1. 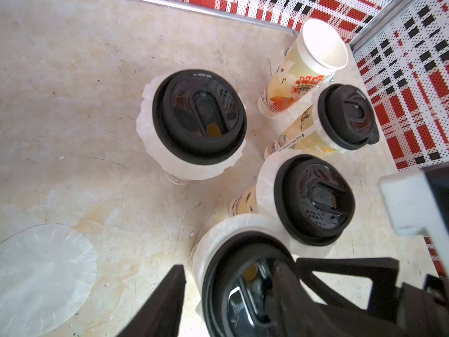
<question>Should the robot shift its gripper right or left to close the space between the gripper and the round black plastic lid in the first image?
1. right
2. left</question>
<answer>1</answer>
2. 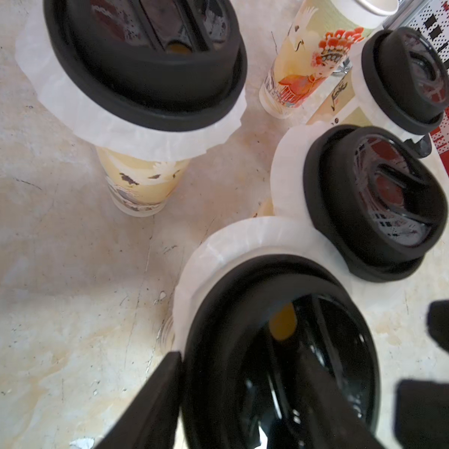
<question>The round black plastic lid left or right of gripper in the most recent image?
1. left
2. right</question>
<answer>2</answer>
